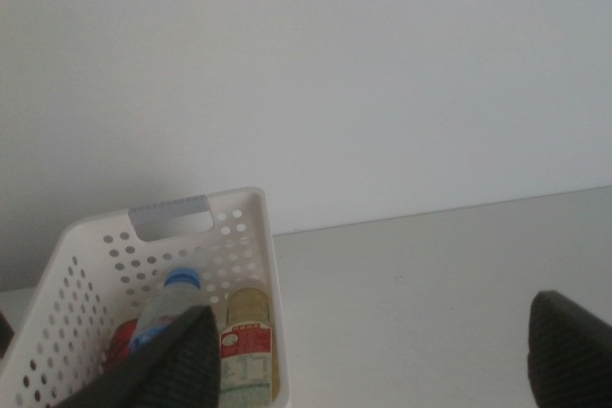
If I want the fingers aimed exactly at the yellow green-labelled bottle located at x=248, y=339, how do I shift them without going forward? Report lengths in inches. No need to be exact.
4 inches to the left, then 8 inches down
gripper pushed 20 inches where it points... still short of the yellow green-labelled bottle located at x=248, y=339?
no
